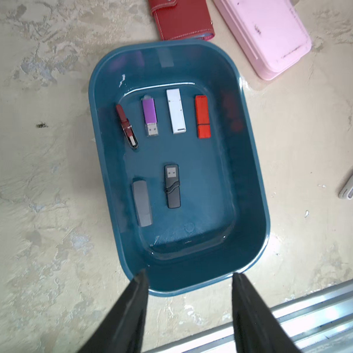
fingertips to the grey usb flash drive located at <142, 203> under 90 mm? Yes or no?
Answer:
No.
Distance from the jaw tips to the storage box located at <248, 177> along the approach axis? Reply in plain English.
Answer:
The storage box located at <248, 177> is 153 mm ahead.
The storage box located at <248, 177>, left of the hand or right of it? Reply in plain English.
Answer:
Confirmed: right.
